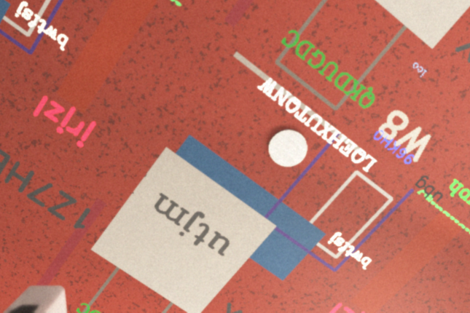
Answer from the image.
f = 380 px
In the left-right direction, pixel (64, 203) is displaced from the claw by 0.11 metres to the left.
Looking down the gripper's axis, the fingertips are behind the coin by 0.11 metres.
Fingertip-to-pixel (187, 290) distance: 0.15 metres.
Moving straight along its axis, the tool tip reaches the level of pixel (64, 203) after 0.13 metres.
